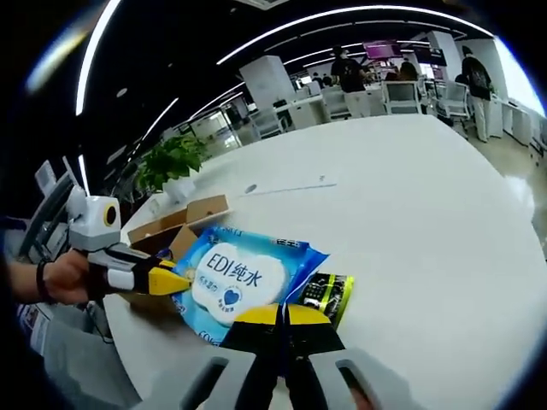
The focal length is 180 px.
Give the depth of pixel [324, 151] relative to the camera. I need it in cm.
About 53.9 cm.
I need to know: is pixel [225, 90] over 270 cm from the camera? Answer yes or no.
Yes.
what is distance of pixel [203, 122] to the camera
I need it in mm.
About 4966 mm.
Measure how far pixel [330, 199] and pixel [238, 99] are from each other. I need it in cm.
About 593.7 cm.
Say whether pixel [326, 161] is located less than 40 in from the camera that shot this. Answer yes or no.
Yes.
